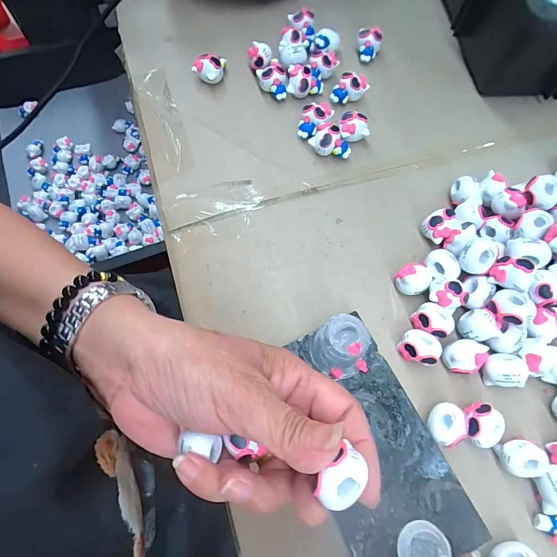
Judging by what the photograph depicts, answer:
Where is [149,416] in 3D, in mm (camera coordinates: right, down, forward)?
(-63, 68, 174)

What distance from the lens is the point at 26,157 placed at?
1.929ft

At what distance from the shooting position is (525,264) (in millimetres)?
234

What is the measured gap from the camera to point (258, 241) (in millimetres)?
284

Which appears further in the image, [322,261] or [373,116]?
[373,116]

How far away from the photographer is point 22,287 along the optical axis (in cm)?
22.4

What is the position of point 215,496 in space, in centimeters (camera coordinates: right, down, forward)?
(-2.9, 10.2, 16.6)

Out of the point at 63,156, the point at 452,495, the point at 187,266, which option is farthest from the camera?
the point at 63,156

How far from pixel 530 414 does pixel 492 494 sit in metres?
0.061

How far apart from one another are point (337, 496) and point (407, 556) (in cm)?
8.5

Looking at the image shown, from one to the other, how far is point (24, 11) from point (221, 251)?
0.657 m

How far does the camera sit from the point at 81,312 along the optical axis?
199 mm

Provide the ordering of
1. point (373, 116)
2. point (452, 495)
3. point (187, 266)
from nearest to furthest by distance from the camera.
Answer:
1. point (452, 495)
2. point (187, 266)
3. point (373, 116)

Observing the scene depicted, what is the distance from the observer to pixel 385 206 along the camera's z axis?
0.299 m

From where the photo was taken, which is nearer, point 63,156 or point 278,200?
point 278,200

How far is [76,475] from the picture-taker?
159 mm

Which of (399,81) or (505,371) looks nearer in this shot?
(505,371)

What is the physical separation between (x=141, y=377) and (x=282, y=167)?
0.210 meters

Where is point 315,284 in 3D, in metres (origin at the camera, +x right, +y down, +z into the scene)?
(0.028, 0.005, 0.271)

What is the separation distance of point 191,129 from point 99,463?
27.1 cm

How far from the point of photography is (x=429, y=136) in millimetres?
339

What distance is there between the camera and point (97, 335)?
18.9cm

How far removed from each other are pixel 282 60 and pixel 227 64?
0.054 metres
